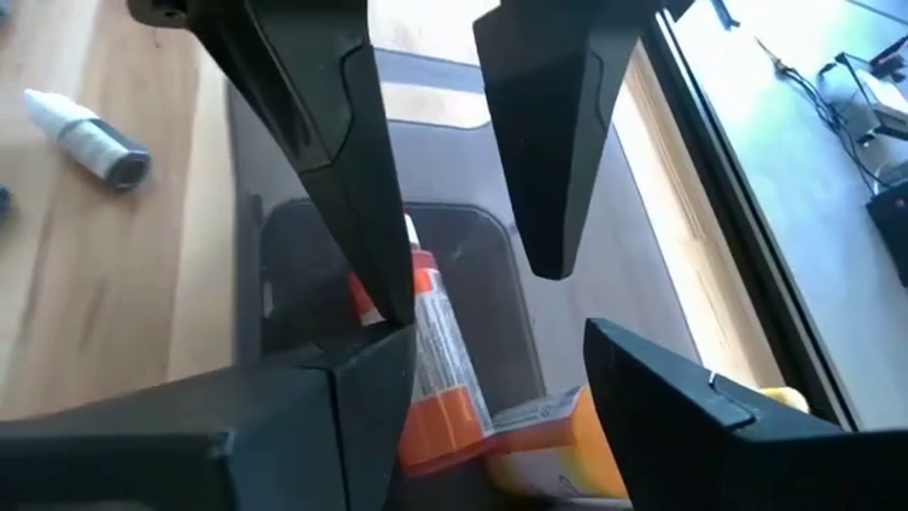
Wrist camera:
TCP aim correction toward the orange bottle at x=446, y=437 - left by 2cm / down by 5cm
distance from camera to the orange bottle at x=446, y=437 - 15cm
